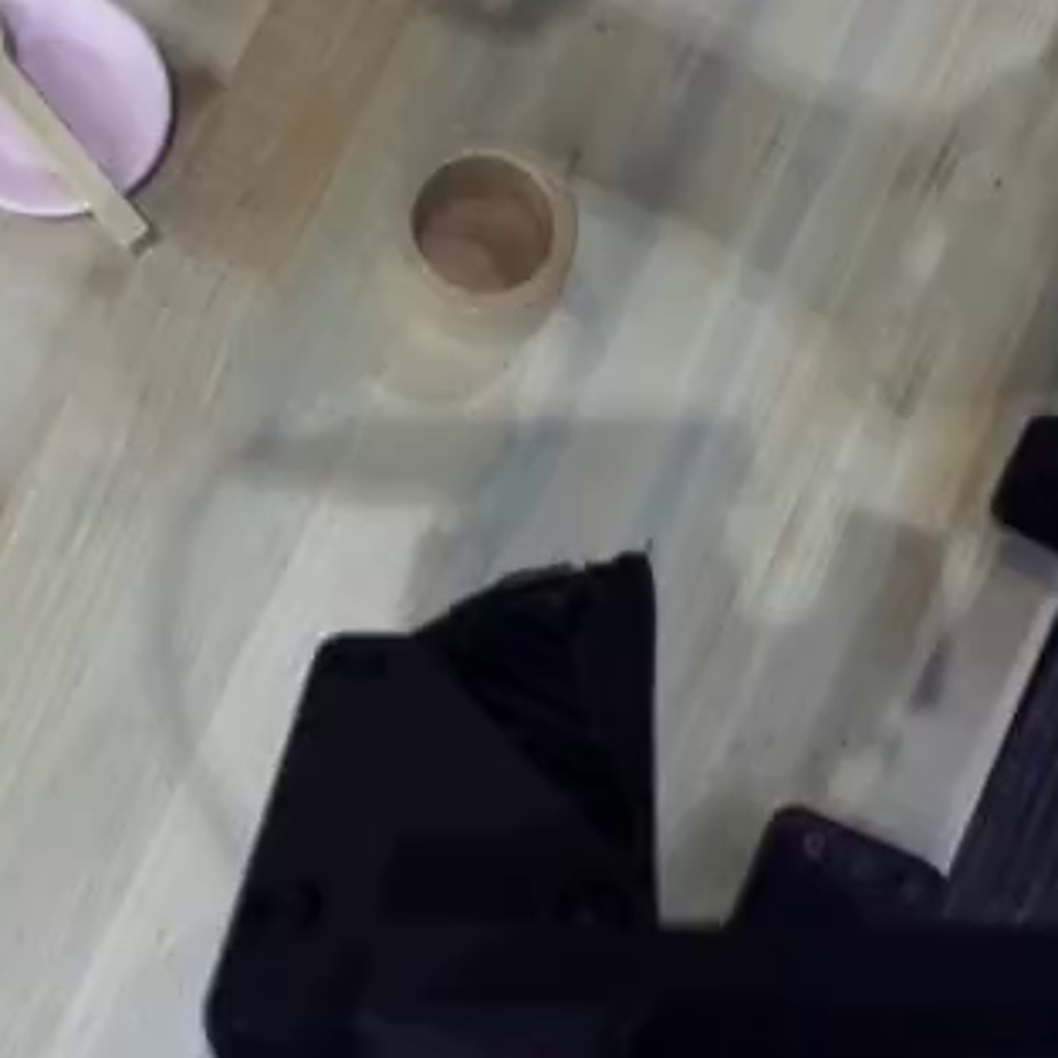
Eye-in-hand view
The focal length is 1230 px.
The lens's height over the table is 44 centimetres.
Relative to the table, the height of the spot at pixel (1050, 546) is 0 centimetres.
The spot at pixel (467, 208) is 3 centimetres above the table.
